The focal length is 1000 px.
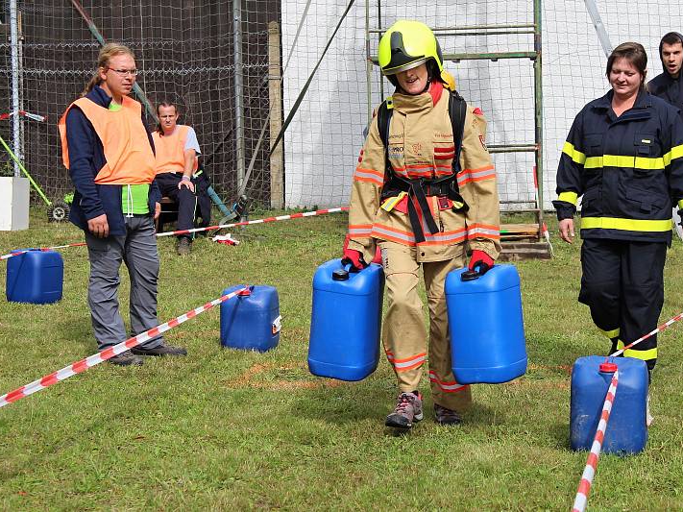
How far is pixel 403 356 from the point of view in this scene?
4.88m

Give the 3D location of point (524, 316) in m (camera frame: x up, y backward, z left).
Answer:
(-0.48, -7.94, -1.46)

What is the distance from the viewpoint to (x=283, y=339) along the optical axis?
7163 mm

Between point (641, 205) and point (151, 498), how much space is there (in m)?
2.96

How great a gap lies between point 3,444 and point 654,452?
3014mm

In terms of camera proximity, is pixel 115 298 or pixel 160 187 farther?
pixel 160 187

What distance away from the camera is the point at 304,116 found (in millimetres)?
14783

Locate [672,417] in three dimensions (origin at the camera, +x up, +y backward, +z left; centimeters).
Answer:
(-82, -508, -169)

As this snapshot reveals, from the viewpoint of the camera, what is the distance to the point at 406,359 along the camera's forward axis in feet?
16.0

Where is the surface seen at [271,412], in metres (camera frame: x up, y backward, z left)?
(-0.82, -5.26, 0.37)

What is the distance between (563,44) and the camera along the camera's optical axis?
46.8ft

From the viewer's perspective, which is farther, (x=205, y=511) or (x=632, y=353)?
(x=632, y=353)

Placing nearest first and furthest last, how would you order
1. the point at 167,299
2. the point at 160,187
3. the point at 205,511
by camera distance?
the point at 205,511
the point at 167,299
the point at 160,187

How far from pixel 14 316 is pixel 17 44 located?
8.23 metres

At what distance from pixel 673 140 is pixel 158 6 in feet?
37.9

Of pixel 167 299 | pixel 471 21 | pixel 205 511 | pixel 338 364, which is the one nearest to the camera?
pixel 205 511

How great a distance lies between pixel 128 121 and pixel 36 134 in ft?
30.5

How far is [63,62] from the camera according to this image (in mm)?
15362

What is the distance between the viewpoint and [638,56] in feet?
17.2

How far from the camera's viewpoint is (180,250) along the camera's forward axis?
444 inches

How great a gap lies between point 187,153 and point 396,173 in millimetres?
7087

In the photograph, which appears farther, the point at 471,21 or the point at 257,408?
the point at 471,21

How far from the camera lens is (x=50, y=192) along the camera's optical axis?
49.0 ft
